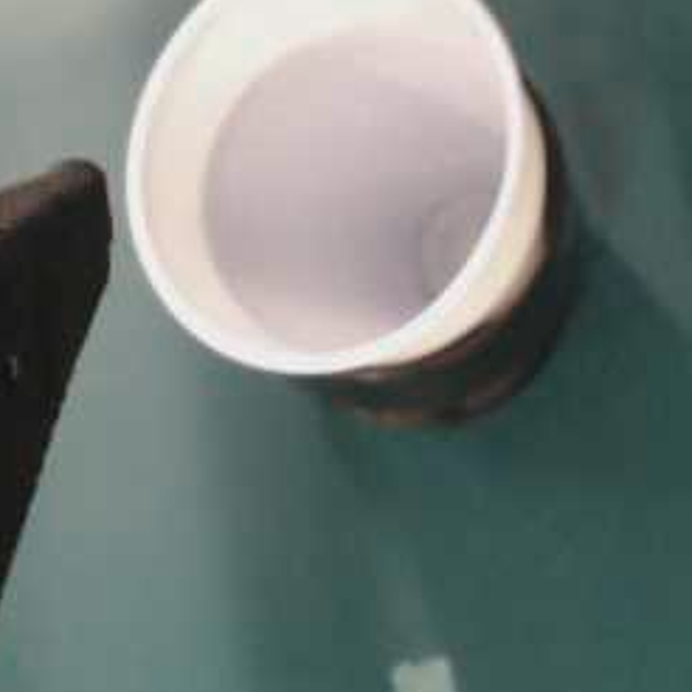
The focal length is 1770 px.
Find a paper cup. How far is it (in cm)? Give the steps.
Pixel: (338, 142)
Edge pixels: (145, 93), (554, 235)
Apparent span = √((554 − 145)² + (235 − 93)²) = 433 px
Real span ≈ 8.2 cm
Depth = focal length × real span ÷ apparent span = 1770 × 8.2 ÷ 433 = 33.5 cm
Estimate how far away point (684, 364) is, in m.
0.388
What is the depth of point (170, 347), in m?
0.402
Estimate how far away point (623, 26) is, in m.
0.414
